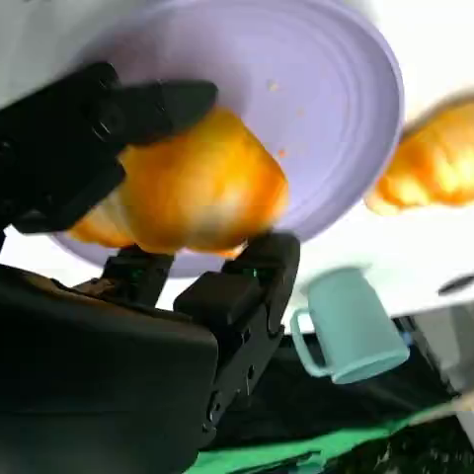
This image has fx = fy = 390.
**Question:** Confirm or deny: the teal mug near (349, 331) is wider than 2 inches.
**Answer:** Yes.

**Question:** depth check: the plate near (324, 89) vs the teal mug near (349, 331), which is farther
**Answer:** teal mug

